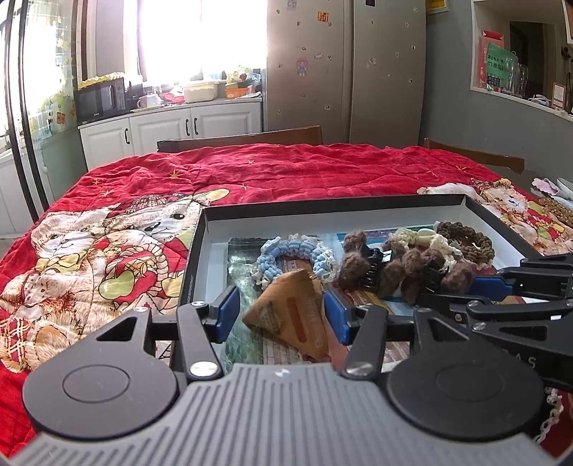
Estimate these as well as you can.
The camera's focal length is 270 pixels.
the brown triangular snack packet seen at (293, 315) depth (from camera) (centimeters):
14
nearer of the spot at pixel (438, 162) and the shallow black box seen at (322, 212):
shallow black box seen at (322, 212)
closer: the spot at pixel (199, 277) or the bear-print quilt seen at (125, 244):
spot at pixel (199, 277)
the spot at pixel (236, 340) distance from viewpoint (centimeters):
16
